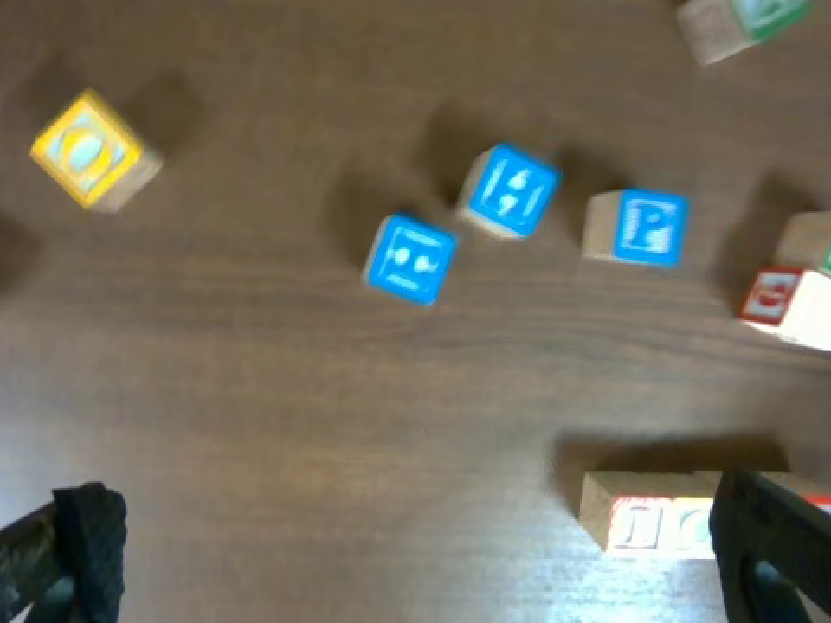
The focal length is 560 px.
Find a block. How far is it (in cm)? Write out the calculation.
Pixel: (90, 153)
Edge pixels: (66, 188), (125, 127)
Span in pixels = sqrt((125 - 66)^2 + (188 - 127)^2) = 85 px
Actual span ≈ 3.3 cm
Distance = focal length * actual span / span in pixels = 560 * 3.3 / 85 = 21.7 cm
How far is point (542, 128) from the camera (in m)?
0.268
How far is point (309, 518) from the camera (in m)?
0.276
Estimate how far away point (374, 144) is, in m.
0.259
